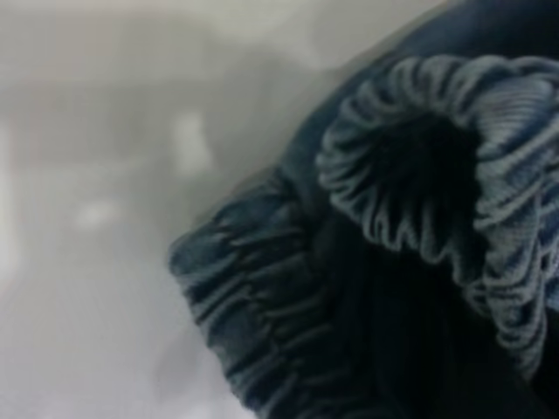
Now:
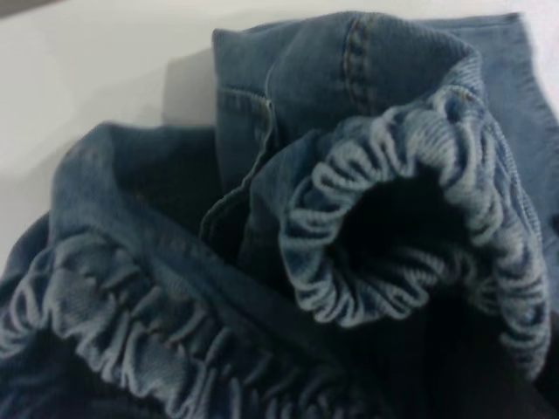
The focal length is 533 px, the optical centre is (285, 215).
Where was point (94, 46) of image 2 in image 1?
out of view
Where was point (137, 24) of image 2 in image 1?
out of view
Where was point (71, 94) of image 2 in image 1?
out of view
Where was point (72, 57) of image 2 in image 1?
out of view
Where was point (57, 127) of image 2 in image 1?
out of view
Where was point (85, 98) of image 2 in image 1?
out of view
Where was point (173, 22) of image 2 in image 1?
out of view
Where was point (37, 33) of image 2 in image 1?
out of view
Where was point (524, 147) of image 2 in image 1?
out of view
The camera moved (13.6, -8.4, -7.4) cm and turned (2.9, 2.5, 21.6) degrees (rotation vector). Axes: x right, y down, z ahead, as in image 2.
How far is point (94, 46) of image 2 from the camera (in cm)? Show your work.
In image 1: out of view, so can't triangulate
Depth by eye ≈ 29.8 cm
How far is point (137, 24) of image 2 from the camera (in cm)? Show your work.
In image 1: out of view, so can't triangulate
Depth by eye ≈ 30.9 cm
